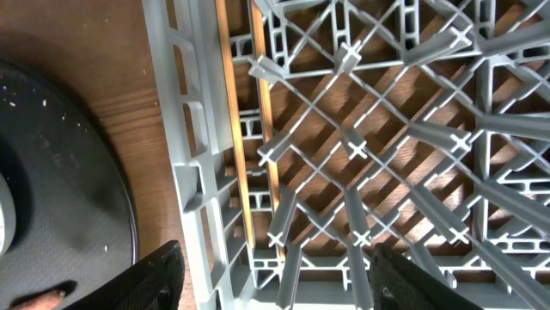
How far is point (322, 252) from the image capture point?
10.68 inches

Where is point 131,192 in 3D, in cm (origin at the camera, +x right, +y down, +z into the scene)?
(-15.2, 4.1, 29.9)

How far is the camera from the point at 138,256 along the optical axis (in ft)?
1.025

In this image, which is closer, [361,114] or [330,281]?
[361,114]

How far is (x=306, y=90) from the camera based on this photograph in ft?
0.790

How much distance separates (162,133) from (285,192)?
0.450 ft

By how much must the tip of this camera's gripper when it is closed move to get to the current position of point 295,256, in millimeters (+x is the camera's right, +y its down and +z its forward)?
(20, 54, 149)

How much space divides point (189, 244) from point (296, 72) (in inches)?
6.23

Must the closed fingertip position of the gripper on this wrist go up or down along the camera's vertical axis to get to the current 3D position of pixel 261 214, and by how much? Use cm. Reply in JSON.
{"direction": "down", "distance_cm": 2.4}

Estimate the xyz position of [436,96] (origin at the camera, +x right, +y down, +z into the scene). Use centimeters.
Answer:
(13.0, -4.5, 21.9)

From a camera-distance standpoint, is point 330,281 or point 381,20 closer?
point 381,20

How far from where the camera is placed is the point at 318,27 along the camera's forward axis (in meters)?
0.223

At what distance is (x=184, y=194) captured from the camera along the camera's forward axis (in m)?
0.176

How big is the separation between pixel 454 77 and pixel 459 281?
17.8cm

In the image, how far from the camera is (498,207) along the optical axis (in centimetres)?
22.9

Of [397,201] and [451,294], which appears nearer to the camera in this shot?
[451,294]

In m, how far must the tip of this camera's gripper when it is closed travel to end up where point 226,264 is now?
0.140

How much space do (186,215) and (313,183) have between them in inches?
4.96

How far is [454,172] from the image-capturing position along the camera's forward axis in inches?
9.19

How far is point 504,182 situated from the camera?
0.212m

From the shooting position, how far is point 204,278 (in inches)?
7.33

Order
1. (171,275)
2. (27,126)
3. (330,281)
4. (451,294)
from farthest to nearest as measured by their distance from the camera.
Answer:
1. (27,126)
2. (330,281)
3. (171,275)
4. (451,294)

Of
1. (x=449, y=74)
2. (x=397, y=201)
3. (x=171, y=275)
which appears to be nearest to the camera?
(x=171, y=275)

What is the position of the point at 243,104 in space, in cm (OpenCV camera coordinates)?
(-2.6, -4.5, 25.5)

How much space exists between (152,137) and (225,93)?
101 mm

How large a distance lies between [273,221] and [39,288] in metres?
0.351

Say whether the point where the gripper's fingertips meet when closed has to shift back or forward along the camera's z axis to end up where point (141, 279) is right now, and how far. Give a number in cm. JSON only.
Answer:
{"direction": "back", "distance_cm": 2.8}
